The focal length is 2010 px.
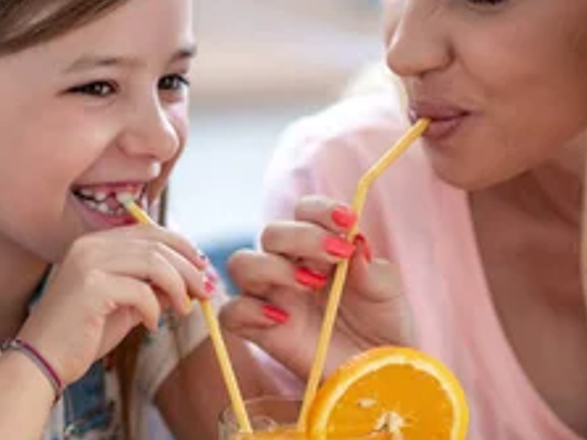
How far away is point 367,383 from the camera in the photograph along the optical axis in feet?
4.73

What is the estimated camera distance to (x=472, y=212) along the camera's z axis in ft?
6.44

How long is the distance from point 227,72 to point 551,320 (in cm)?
126

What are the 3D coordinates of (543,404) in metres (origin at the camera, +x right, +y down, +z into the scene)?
(0.23, 0.17, 1.86)

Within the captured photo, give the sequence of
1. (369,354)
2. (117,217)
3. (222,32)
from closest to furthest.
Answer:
(369,354) < (117,217) < (222,32)

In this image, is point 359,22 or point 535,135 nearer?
point 535,135

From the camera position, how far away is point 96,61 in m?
1.65

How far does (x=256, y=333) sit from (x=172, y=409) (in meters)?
0.17

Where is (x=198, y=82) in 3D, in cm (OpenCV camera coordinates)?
(-14, -21, 306)

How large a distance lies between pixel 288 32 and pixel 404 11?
5.63ft

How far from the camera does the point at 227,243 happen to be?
6.94 ft

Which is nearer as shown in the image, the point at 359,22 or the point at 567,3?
the point at 567,3

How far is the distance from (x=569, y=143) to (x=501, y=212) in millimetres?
98

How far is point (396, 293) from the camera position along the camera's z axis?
1710 millimetres

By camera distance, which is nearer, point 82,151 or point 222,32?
point 82,151

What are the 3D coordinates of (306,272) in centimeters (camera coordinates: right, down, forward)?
(1, 4, 166)

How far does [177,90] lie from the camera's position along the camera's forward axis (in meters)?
1.73

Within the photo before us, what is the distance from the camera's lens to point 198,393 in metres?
1.79

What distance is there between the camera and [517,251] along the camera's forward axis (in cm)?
196

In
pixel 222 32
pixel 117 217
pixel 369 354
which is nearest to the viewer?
pixel 369 354

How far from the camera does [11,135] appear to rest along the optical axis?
65.2 inches

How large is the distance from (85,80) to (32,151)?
0.24 ft

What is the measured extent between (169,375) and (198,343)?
0.14 ft
